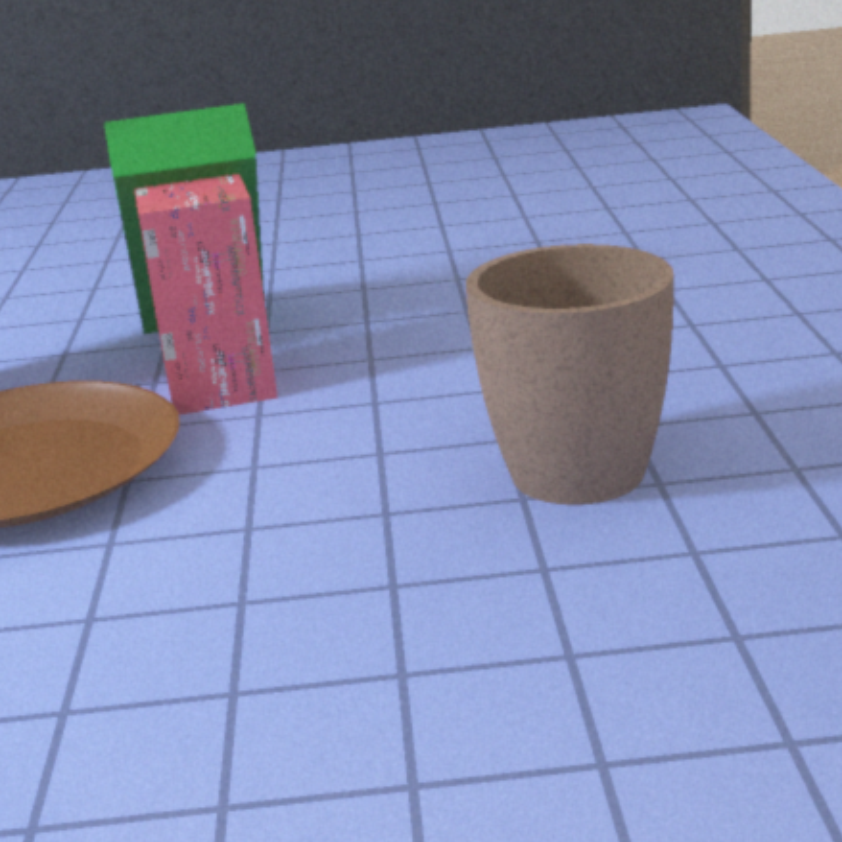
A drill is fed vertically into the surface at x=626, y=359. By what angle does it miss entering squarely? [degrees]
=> Around 87°.
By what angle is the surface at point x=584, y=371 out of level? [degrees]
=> Around 86°.
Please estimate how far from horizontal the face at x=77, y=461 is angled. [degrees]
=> Around 0°.
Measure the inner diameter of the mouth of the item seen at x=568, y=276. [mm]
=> Around 70 millimetres.
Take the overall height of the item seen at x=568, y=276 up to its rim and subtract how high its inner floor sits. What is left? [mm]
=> Around 79 millimetres.
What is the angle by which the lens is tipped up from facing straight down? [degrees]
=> Around 65°.
